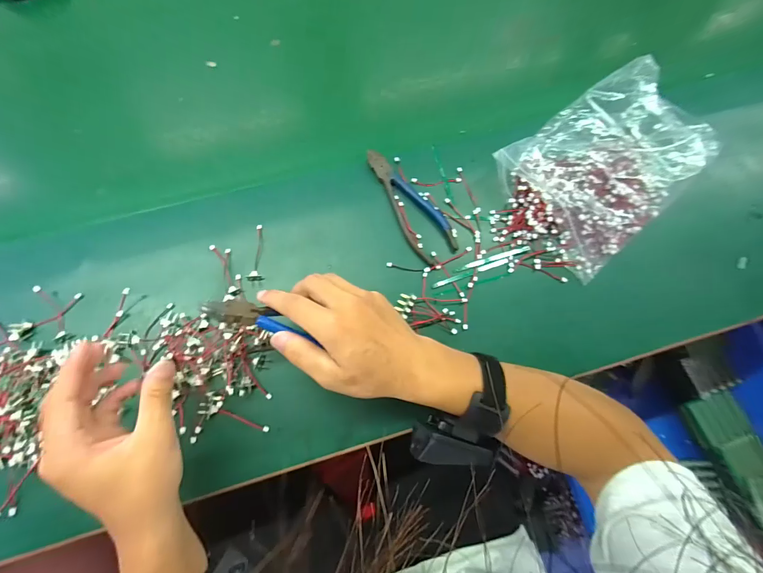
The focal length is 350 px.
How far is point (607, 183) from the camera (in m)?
0.366
